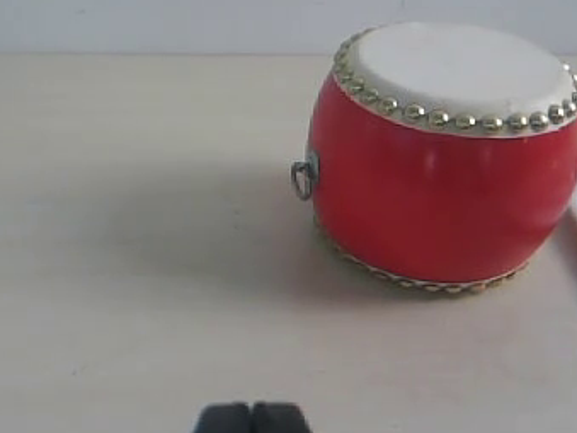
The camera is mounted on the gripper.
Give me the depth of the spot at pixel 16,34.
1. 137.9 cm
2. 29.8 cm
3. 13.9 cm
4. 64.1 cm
4.

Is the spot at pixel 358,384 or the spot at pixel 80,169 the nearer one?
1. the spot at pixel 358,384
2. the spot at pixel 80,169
1.

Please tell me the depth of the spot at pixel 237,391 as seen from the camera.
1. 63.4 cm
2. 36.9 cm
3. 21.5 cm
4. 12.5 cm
2.

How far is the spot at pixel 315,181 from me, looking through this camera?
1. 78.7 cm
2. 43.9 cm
2.

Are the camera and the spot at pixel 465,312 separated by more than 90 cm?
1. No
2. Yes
1.

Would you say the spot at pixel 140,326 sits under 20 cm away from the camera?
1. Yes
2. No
2.

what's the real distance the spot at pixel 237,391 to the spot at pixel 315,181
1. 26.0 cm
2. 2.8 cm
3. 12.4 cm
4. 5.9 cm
3.

